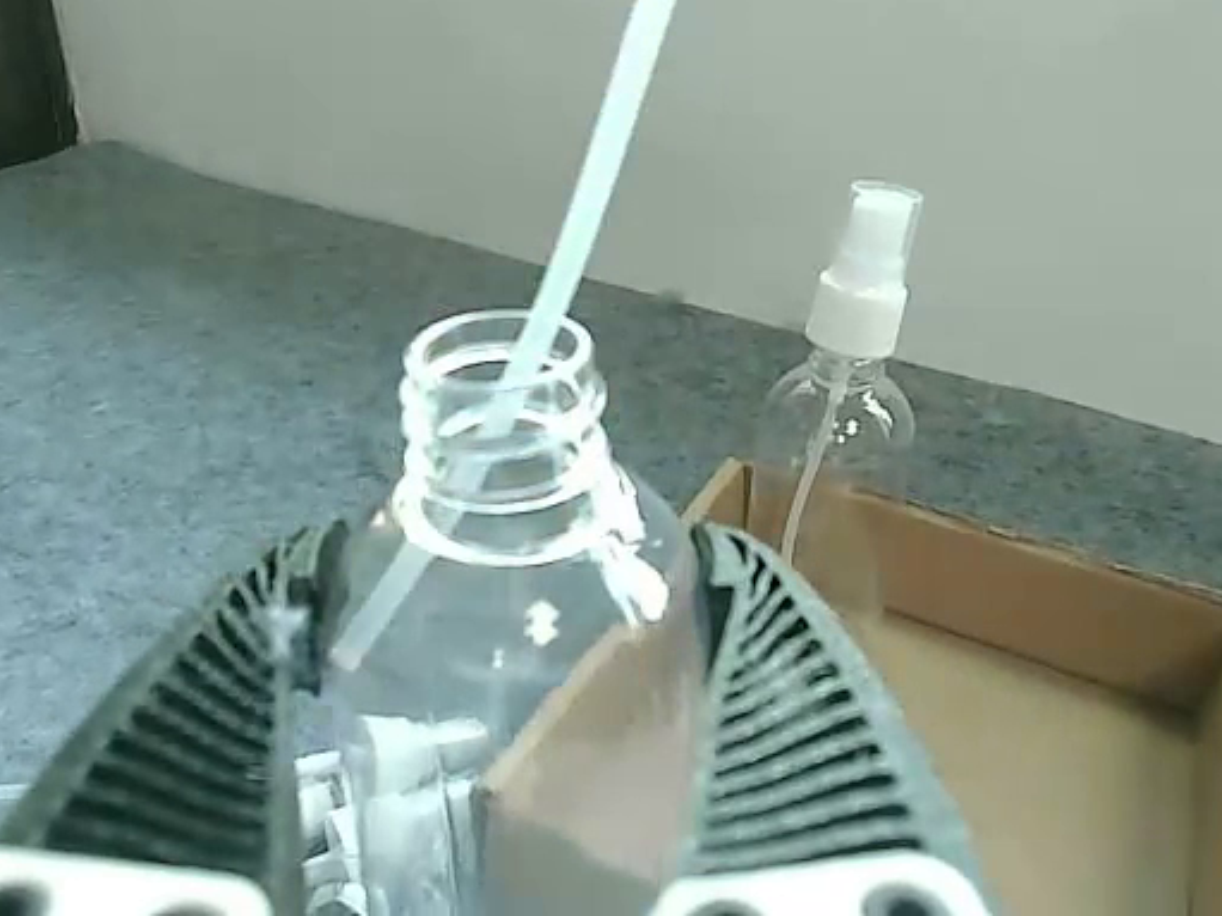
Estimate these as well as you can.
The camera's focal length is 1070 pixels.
Q1. What gripper opening do I need for the white cap @ 862,292? Reply in plain English.
A1. 1.7 cm wide.

Q2. Seen from the camera, which is farther off, the bottle @ 527,558 or the cardboard box @ 1094,701? Reply in plain English.
A2. The cardboard box is further.

Q3. What does the white cap @ 862,292 measure lengthwise? Reply in plain English.
A3. It's 4.4 cm long.

